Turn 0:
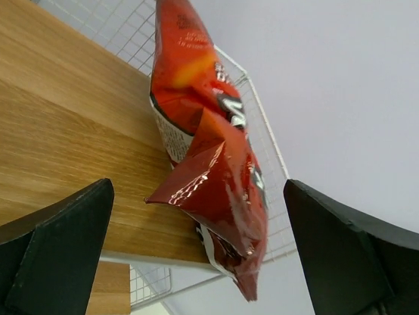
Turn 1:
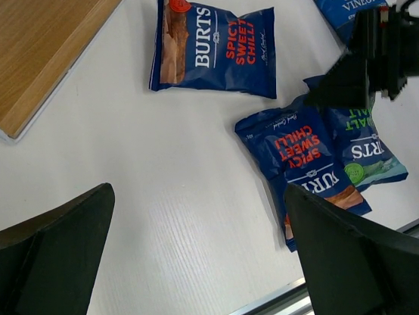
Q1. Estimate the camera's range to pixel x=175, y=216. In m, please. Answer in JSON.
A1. {"value_m": 0.364}

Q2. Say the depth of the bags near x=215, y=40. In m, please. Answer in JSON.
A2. {"value_m": 0.381}

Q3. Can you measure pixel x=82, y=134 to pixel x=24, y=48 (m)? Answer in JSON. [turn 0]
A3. {"value_m": 0.072}

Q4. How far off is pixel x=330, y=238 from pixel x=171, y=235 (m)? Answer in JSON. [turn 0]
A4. {"value_m": 0.141}

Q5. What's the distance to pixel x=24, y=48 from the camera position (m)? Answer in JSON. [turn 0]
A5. {"value_m": 0.199}

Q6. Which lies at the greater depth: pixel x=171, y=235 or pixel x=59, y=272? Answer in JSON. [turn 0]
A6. {"value": "pixel x=171, y=235"}

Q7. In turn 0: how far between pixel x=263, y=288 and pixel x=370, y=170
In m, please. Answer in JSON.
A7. {"value_m": 0.302}

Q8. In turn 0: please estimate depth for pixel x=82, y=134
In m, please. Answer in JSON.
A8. {"value_m": 0.202}

